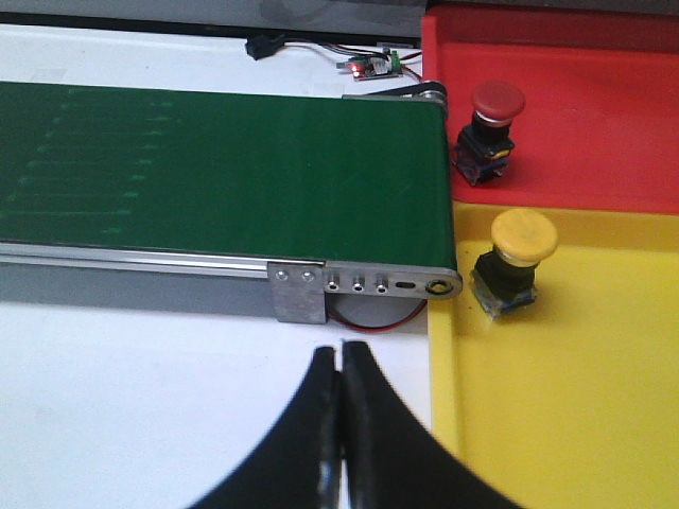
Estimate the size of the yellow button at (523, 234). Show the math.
Actual span: about 3.5 cm
Edges: (509, 210), (539, 260)
Span in pixels = sqrt((539 - 509)^2 + (260 - 210)^2) = 58 px
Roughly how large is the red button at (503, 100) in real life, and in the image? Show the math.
Actual span: about 3.7 cm
Edges: (471, 100), (524, 100)
Span in pixels = 524 - 471 = 53 px
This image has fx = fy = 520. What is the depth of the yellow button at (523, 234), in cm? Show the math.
Distance = focal length * actual span / span in pixels = 520 * 3.5 / 58 = 31.4 cm
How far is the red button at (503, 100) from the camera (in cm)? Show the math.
Distance = focal length * actual span / span in pixels = 520 * 3.7 / 53 = 36.3 cm
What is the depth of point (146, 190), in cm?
33.3
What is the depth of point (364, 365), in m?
0.103
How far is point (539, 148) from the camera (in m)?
0.453
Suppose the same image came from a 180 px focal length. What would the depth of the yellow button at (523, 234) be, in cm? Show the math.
Distance = focal length * actual span / span in pixels = 180 * 3.5 / 58 = 10.9 cm
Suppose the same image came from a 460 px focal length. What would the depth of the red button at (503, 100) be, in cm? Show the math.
Distance = focal length * actual span / span in pixels = 460 * 3.7 / 53 = 32.1 cm
